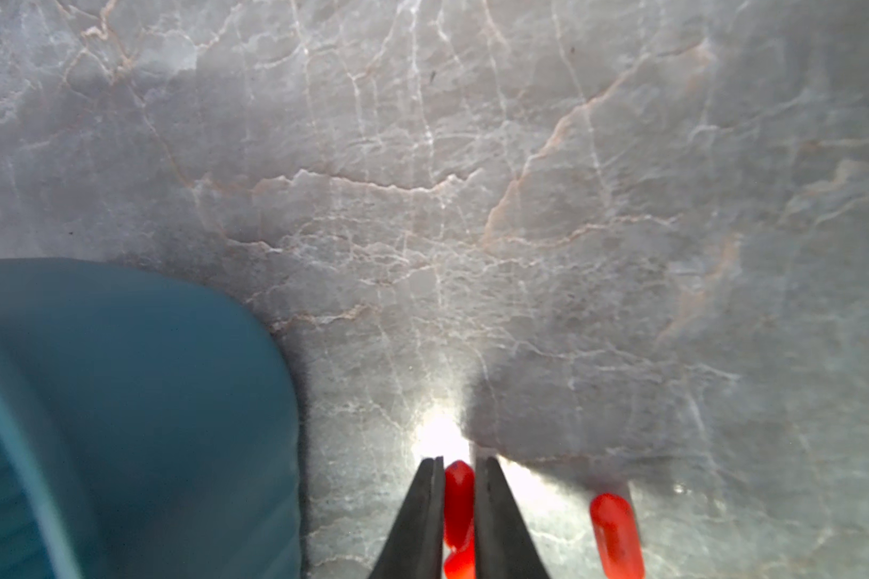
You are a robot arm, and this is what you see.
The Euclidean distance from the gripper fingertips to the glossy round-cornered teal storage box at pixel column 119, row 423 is 3 in.
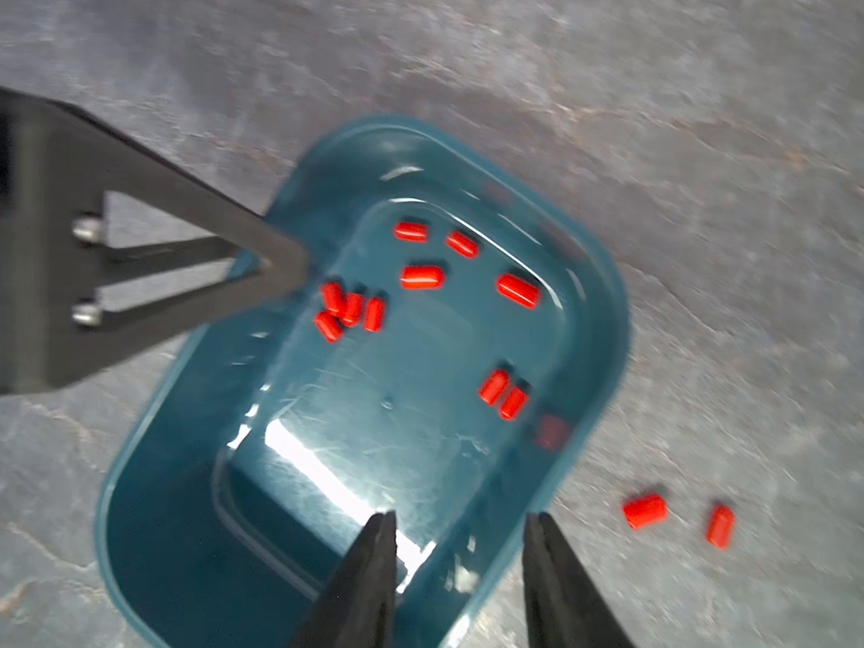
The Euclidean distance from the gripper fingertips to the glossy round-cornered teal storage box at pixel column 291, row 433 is 7 in.
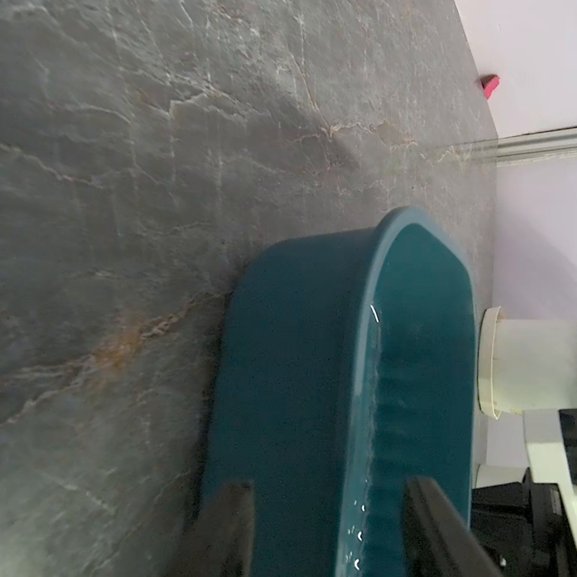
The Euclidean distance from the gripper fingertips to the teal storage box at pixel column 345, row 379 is 1 in.
